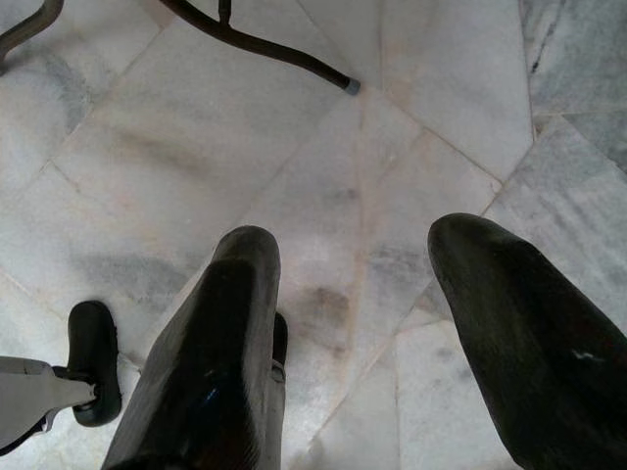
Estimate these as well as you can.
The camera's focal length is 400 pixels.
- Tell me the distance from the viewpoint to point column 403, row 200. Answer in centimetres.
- From the viewpoint of this photo, point column 403, row 200 is 66.3 cm away.
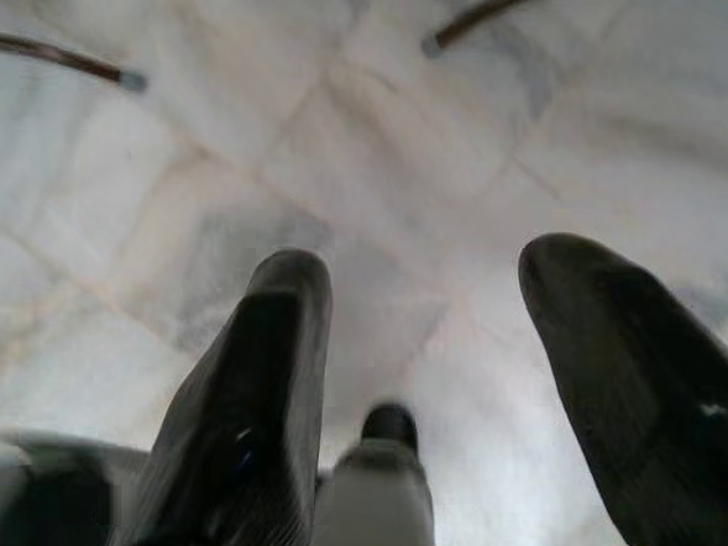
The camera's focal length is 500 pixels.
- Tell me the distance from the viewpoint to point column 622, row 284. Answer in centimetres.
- From the viewpoint of this photo, point column 622, row 284 is 7.2 cm away.
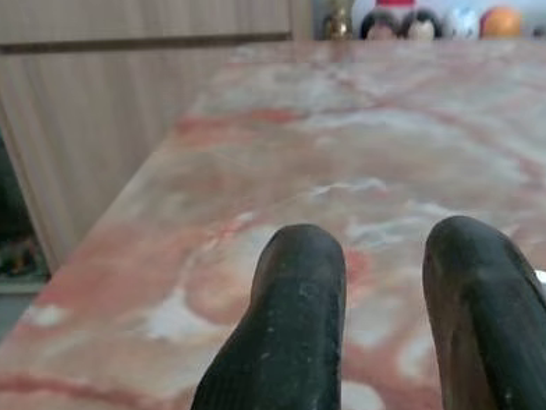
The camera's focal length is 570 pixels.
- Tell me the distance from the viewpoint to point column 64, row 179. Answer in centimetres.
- From the viewpoint of this photo, point column 64, row 179 is 119.0 cm away.
